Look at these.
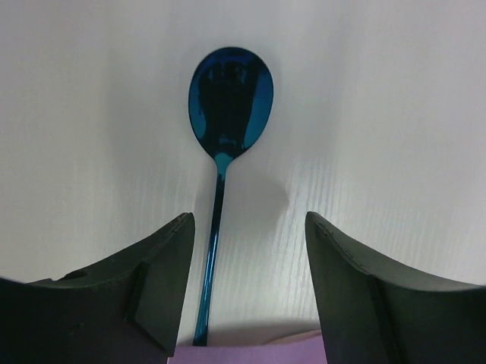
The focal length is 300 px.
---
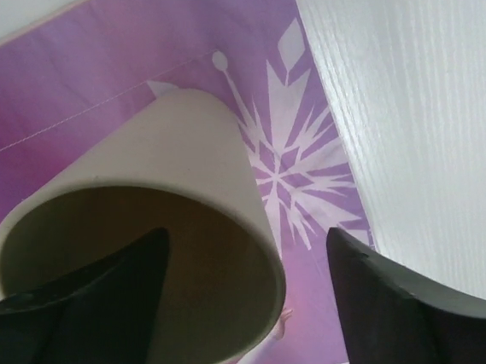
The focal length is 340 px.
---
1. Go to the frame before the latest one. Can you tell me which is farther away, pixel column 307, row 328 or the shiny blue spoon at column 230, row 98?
pixel column 307, row 328
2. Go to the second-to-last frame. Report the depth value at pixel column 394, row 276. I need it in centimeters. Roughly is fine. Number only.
7
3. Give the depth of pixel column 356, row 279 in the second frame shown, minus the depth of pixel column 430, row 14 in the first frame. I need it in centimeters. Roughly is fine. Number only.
-4
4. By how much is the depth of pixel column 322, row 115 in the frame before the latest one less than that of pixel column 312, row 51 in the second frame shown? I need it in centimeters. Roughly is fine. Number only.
4
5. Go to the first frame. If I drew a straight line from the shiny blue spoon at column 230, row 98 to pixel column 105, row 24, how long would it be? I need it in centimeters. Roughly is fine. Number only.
7
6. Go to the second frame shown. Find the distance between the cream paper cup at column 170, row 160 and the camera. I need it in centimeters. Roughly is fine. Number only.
10
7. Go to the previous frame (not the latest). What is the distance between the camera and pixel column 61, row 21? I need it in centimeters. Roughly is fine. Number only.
13
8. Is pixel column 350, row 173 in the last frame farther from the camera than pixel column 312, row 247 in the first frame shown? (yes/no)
yes
